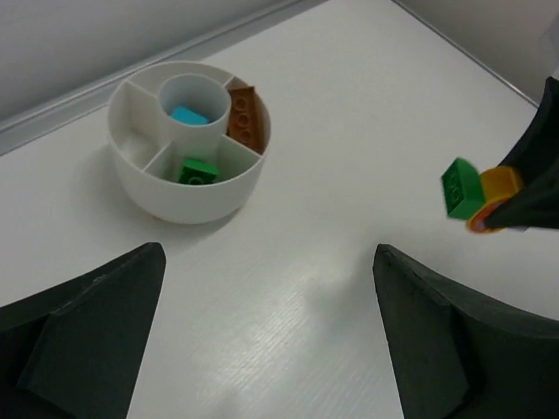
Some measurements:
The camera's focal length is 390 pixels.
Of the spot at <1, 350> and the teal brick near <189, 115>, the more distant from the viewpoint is the teal brick near <189, 115>.
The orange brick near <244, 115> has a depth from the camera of 38.7 centimeters.
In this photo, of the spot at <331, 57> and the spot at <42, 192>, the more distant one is the spot at <331, 57>.
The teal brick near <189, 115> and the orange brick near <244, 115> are 5.6 centimeters apart.
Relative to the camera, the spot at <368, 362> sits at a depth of 37.7 centimeters.
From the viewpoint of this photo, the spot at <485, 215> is 33.2 centimeters away.
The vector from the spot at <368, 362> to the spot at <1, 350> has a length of 36.0 centimeters.
